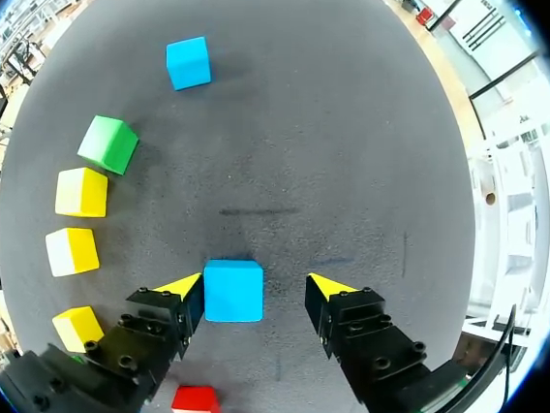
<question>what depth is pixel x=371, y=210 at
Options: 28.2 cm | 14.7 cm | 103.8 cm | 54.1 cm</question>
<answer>14.7 cm</answer>
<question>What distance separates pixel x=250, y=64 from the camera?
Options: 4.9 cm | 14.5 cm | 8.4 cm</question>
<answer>14.5 cm</answer>
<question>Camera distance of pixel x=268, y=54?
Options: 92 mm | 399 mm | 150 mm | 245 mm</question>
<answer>150 mm</answer>
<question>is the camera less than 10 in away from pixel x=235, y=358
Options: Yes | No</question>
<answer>Yes</answer>
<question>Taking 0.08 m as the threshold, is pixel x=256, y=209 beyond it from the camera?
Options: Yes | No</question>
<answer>Yes</answer>
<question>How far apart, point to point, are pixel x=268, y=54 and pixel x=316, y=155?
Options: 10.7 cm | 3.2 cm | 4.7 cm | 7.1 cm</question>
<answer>10.7 cm</answer>
